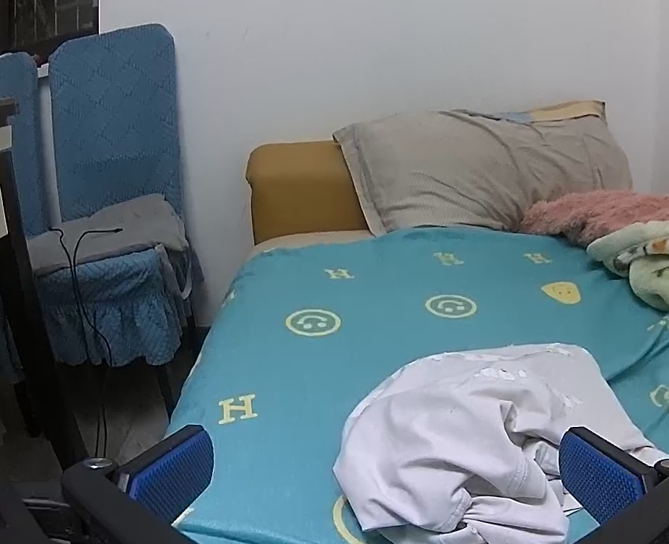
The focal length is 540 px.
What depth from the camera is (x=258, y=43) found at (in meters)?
1.350

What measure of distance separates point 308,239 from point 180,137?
561 millimetres

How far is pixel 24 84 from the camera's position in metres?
1.266

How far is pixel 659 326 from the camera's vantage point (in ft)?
2.279

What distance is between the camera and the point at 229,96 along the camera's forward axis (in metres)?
1.400

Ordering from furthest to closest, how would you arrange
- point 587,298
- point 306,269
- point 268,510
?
point 306,269
point 587,298
point 268,510

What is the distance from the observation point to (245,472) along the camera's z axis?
0.490 metres

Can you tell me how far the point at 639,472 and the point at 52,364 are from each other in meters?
0.969

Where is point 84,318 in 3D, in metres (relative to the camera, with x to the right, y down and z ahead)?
(-0.542, 0.093, 1.077)

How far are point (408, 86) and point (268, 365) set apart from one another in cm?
94.2

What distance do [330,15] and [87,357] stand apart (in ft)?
3.384

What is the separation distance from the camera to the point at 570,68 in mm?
1294

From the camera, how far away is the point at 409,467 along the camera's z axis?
0.372 m

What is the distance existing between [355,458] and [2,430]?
125.7 centimetres

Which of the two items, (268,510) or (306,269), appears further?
(306,269)

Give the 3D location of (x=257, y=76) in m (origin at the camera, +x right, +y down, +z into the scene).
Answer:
(-0.214, -0.523, 1.378)

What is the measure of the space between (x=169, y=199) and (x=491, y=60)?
3.099ft

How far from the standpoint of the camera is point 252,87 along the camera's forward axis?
1.386 m

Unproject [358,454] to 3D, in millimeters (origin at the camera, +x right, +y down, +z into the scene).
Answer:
(17, 144, 413)

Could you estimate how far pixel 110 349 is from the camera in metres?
1.112

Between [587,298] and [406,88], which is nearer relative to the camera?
[587,298]

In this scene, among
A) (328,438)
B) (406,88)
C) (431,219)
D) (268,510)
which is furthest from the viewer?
(406,88)

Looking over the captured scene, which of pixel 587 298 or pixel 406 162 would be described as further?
pixel 406 162
